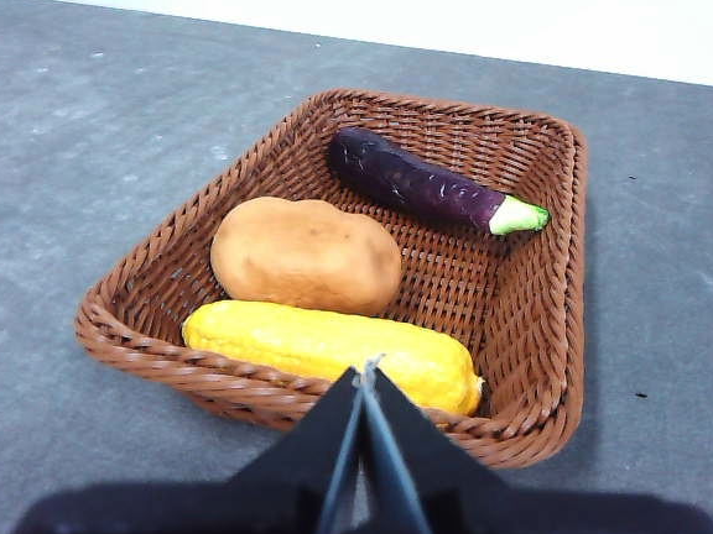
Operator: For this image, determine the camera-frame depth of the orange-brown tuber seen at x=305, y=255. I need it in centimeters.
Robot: 24.6 centimeters.
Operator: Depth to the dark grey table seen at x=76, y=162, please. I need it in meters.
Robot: 0.441 meters.
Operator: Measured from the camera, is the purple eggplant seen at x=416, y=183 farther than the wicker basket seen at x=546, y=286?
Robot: Yes.
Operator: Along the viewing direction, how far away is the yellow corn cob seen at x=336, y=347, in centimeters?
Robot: 22.1 centimeters.
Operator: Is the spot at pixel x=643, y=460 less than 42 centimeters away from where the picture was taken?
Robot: Yes.
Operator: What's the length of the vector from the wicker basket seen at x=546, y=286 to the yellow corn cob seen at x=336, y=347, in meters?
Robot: 0.098 meters.
